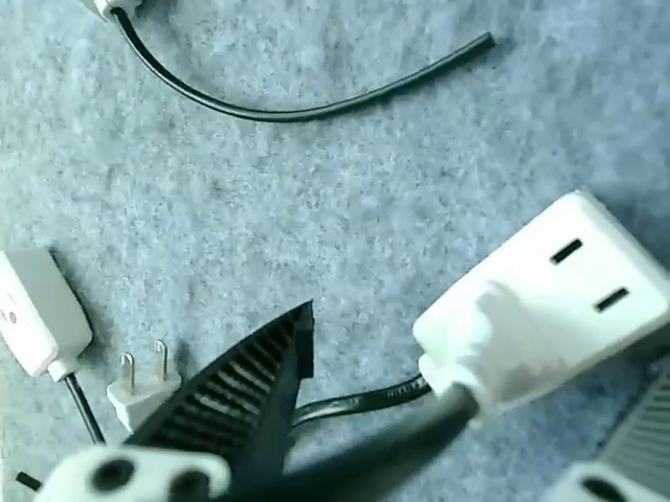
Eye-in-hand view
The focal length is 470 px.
**Quick one: depth of the point at (595, 403)?**
~0.115 meters

**Is the point at (358, 27) at less than 0.054 meters from the camera?**
No

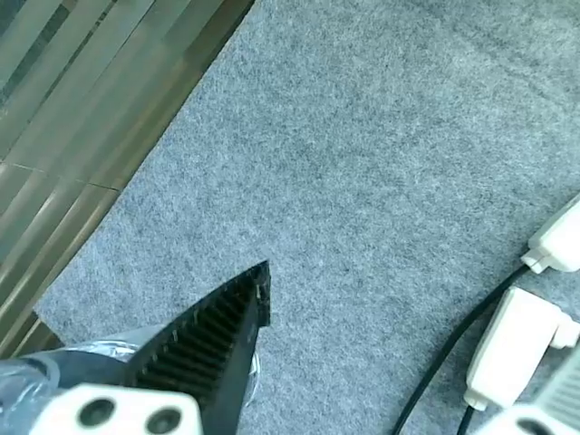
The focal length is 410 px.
**Quick one: depth of the point at (271, 200)?**
~0.245 meters

**Is the point at (126, 329) at less than 0.1 meters from the camera?**
No

